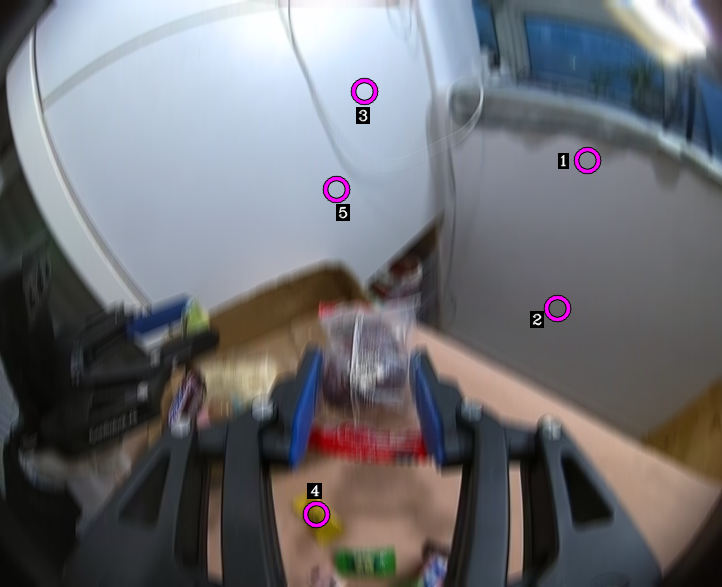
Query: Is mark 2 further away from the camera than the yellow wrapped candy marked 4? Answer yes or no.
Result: yes
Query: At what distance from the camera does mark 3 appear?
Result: 0.364 m
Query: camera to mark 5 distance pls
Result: 0.412 m
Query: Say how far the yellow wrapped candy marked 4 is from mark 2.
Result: 0.677 m
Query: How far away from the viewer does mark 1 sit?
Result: 0.338 m
